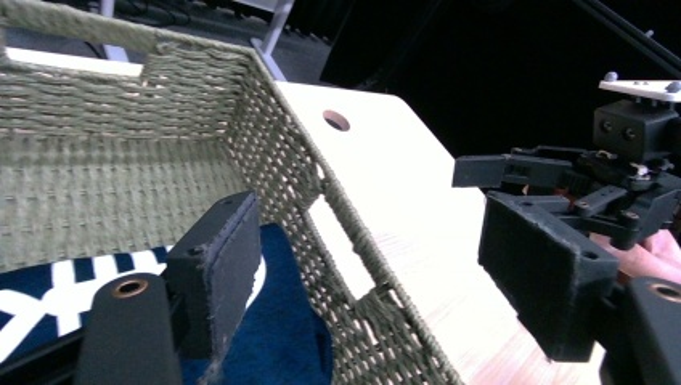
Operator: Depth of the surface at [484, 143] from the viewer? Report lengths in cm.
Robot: I'd estimate 134.6 cm.
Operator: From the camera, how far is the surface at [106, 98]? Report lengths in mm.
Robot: The surface at [106, 98] sits about 285 mm away.
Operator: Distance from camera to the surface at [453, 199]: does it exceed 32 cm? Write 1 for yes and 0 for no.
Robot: 1
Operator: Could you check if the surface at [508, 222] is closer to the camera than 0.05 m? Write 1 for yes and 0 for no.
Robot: 0
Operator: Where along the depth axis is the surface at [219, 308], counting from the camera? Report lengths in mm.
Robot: That's 72 mm.
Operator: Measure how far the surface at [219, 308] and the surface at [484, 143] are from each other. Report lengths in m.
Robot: About 1.416 m apart.
